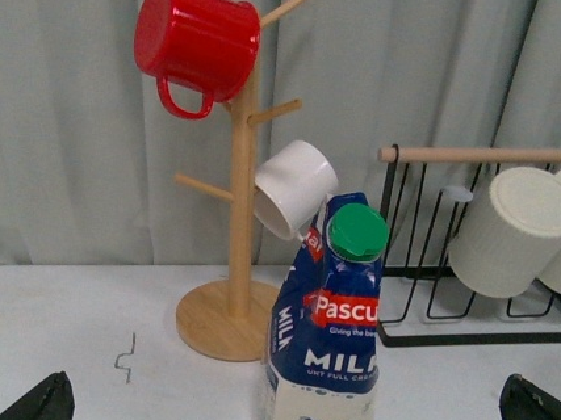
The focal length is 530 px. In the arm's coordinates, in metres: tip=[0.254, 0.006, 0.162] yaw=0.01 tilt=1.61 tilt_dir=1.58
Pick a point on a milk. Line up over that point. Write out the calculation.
Milk: pixel (323, 352)
Spot straight below the gripper: below the picture
Gap right in the picture ≈ 0.047 m
Gap up in the picture ≈ 0.154 m
Picture right, in the arm's axes = (cos(yaw), sin(yaw)) = (cos(0.01), sin(0.01)) = (1.000, 0.010)
Picture up, in the arm's axes = (-sin(yaw), cos(yaw)) = (-0.010, 1.000)
Move = gap right * picture right + gap up * picture up = 0.047 * (1.000, 0.010) + 0.154 * (-0.010, 1.000) = (0.045, 0.154) m
Target = tip + move = (0.254, 0.006) + (0.045, 0.154) = (0.299, 0.160) m
Length of the move = sqrt(0.045^2 + 0.154^2) = 0.160 m
Lined up before the move (within 0.02 m)? 0.160 >= 0.02, so no
